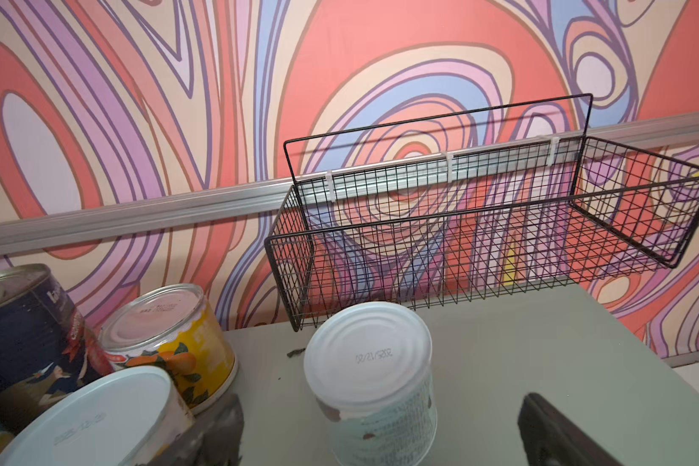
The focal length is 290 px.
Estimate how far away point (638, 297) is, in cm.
53.7
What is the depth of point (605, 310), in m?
0.247
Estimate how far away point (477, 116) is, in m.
0.381
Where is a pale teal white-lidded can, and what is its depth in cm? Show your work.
Pixel: (370, 388)
Opposite edges: (322, 410), (431, 371)
Size in pixels = √((431 - 322)² + (410 - 371)²) = 116 px
Physical size ≈ 6.0 cm
Depth = focal length × physical size / size in pixels = 290 × 6.0 / 116 = 15.0 cm
